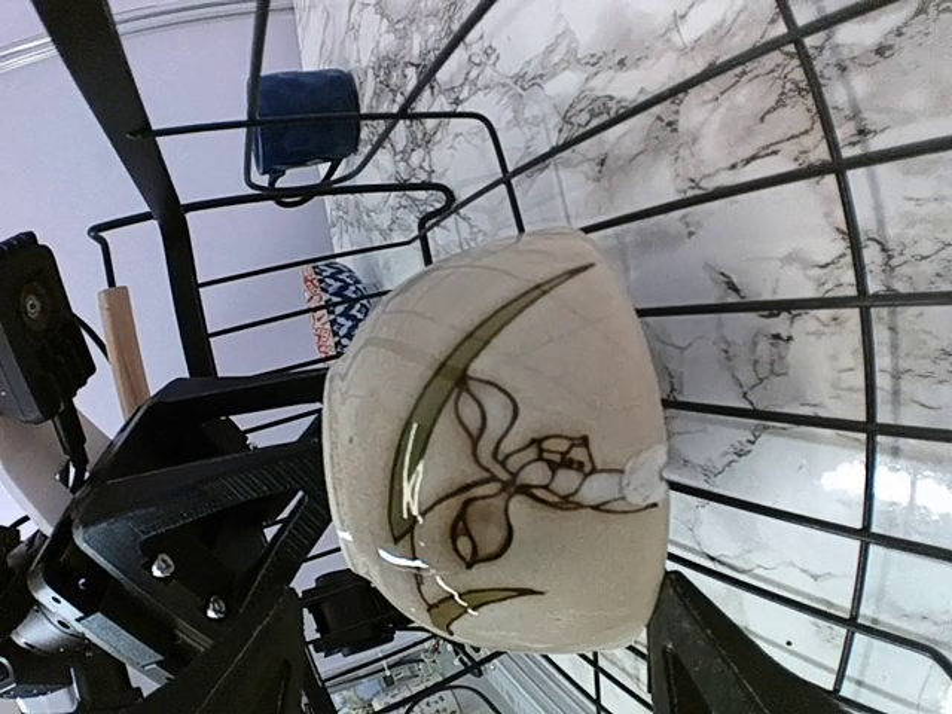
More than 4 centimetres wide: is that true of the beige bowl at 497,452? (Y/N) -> Y
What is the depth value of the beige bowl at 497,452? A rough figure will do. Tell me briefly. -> In this image, the depth of the beige bowl at 497,452 is roughly 4 inches.
